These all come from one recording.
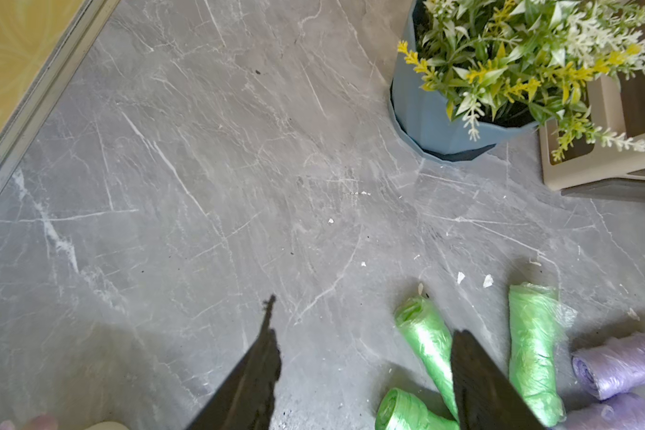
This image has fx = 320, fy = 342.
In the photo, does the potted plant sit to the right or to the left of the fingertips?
right
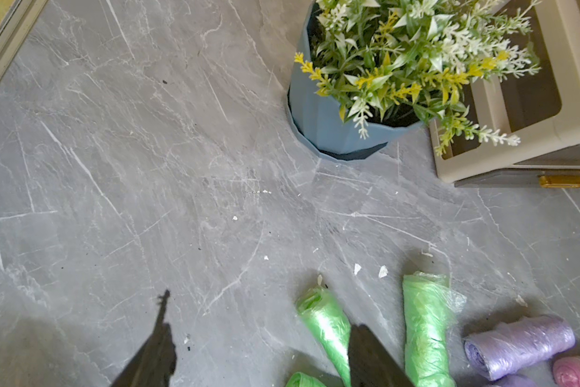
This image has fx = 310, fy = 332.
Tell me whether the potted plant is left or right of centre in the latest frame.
right
